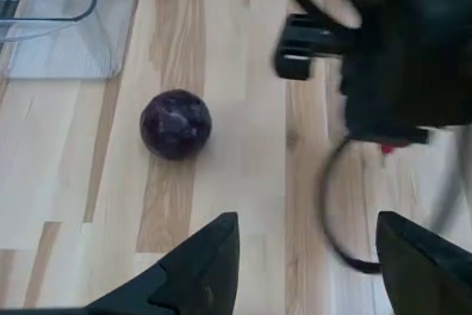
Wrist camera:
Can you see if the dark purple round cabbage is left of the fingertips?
yes
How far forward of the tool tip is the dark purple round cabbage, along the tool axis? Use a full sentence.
Along the tool axis, the dark purple round cabbage sits beyond the tool tip by 9.2 inches.
